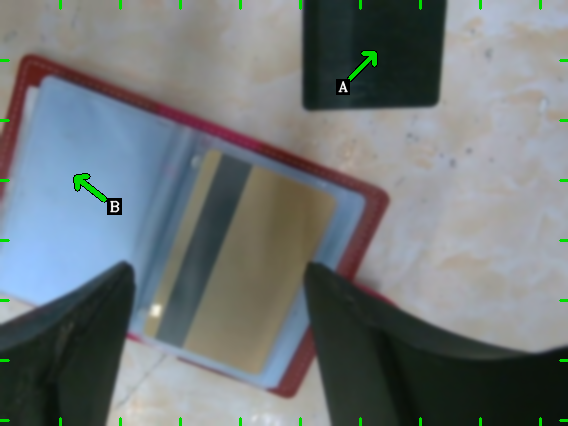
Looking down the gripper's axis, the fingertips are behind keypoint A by 6.3 cm.
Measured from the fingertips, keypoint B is 6.9 cm away.
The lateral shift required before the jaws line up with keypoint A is 6.0 cm to the right.
